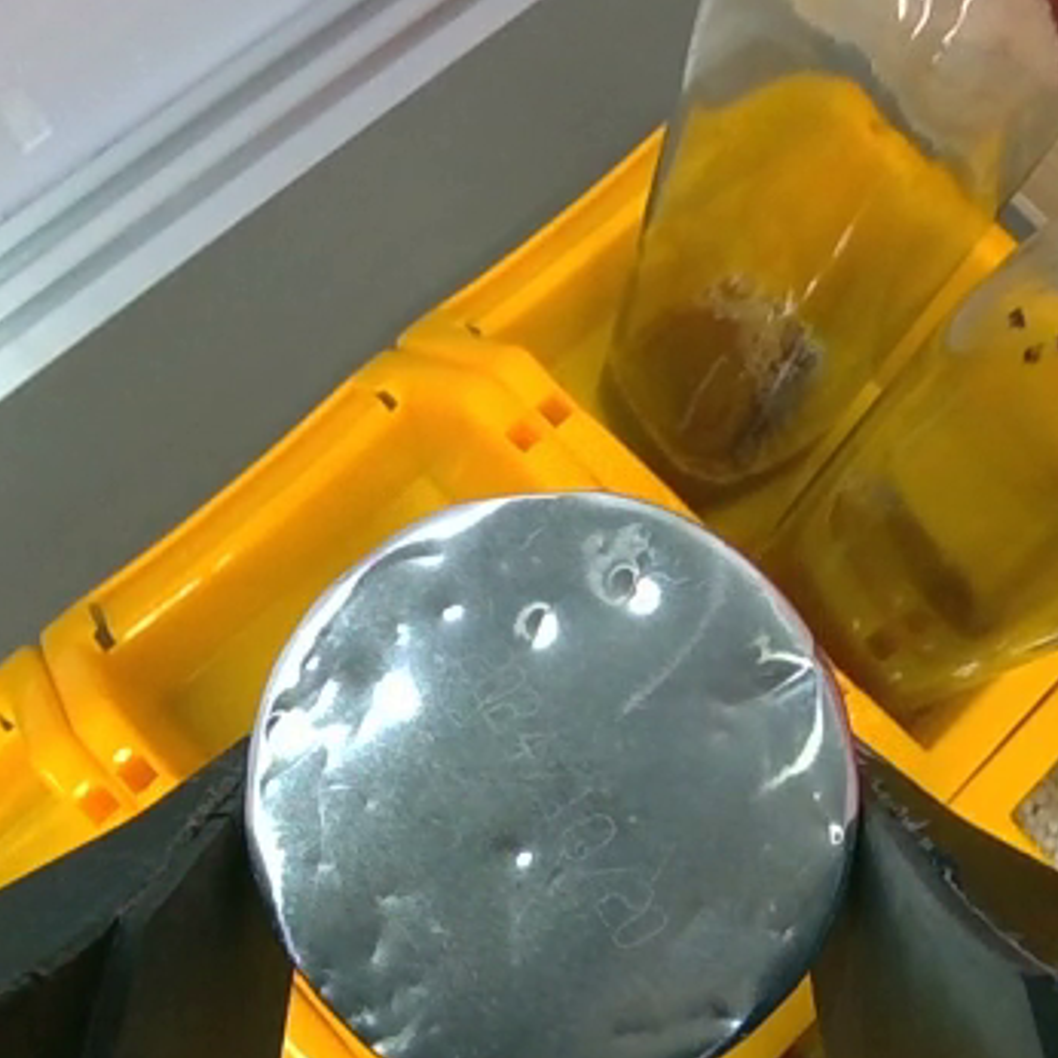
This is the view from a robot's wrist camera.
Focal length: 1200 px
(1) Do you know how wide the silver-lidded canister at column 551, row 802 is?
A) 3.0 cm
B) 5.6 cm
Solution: B) 5.6 cm
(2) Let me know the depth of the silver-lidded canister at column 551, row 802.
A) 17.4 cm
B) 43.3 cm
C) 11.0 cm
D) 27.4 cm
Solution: C) 11.0 cm
